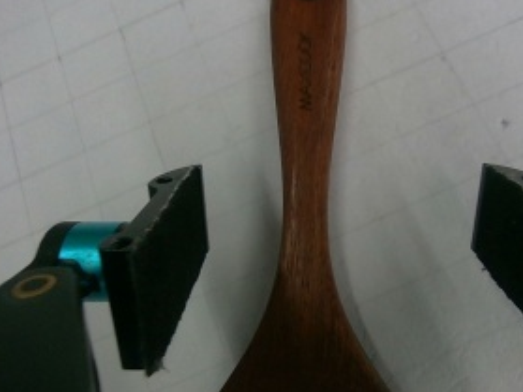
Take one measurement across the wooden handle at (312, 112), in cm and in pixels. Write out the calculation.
Physical size ≈ 1.7 cm
Endpoints: (278, 112), (336, 112)
Size in the image = 336 - 278 = 58 px
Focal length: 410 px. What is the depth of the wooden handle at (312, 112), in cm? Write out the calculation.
Distance from the camera = focal length × physical size / size in the image = 410 × 1.7 / 58 = 12.0 cm
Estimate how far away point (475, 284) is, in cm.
10.9
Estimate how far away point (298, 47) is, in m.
0.12
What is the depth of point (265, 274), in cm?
11.8
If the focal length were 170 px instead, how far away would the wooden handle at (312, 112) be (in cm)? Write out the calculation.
Distance from the camera = focal length × physical size / size in the image = 170 × 1.7 / 58 = 5.0 cm
